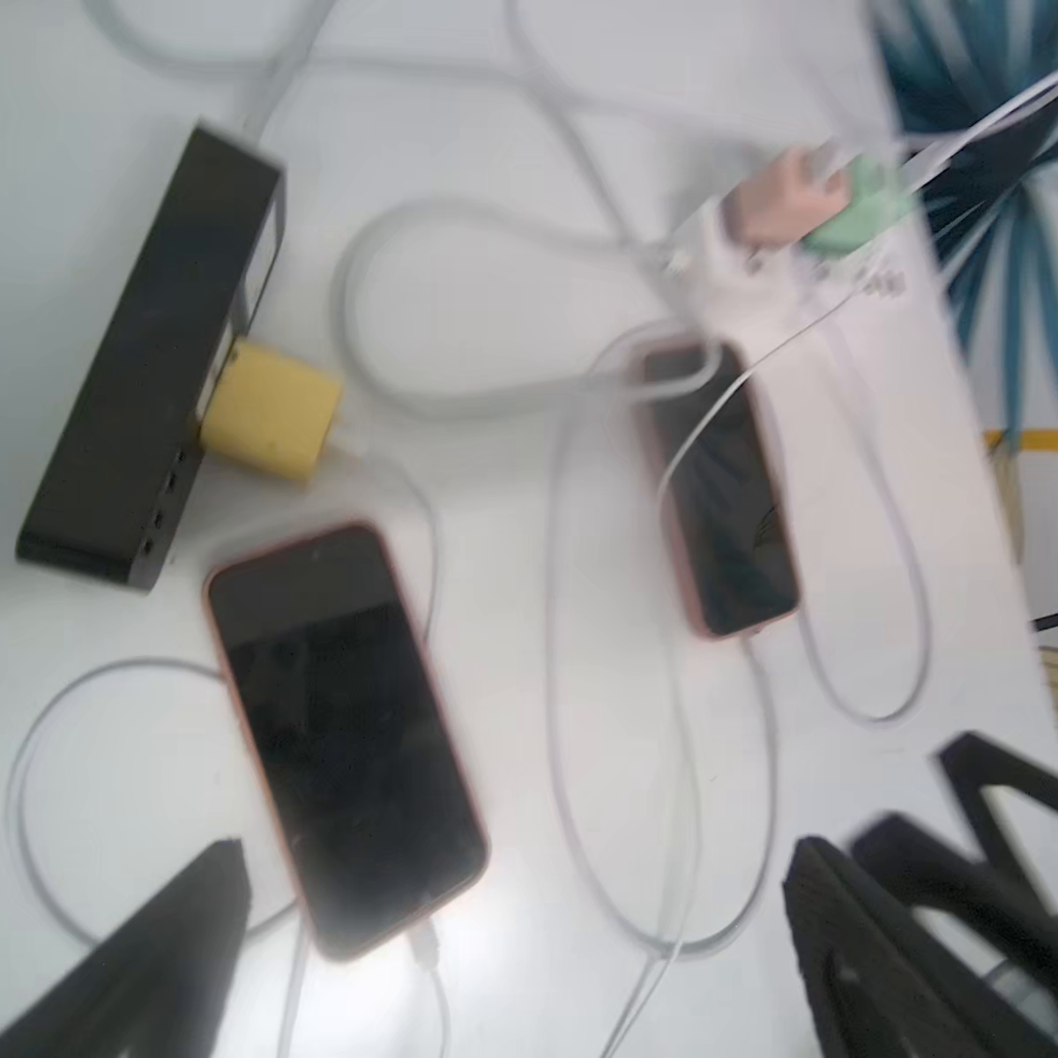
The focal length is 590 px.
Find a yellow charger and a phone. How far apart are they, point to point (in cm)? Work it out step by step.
Yellow charger: pixel (271, 409), depth ≈ 22.6 cm
Phone: pixel (324, 666), depth ≈ 23.5 cm
Difference across the image ≈ 9.6 cm
Depth difference = 23.5 - 22.6 = 0.9 cm
Distance = √(difference across the image² + depth difference²) = √(9.6² + 0.9²) = 9.6 cm
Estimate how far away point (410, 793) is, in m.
0.240
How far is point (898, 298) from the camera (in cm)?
36.1
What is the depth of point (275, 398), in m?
0.227
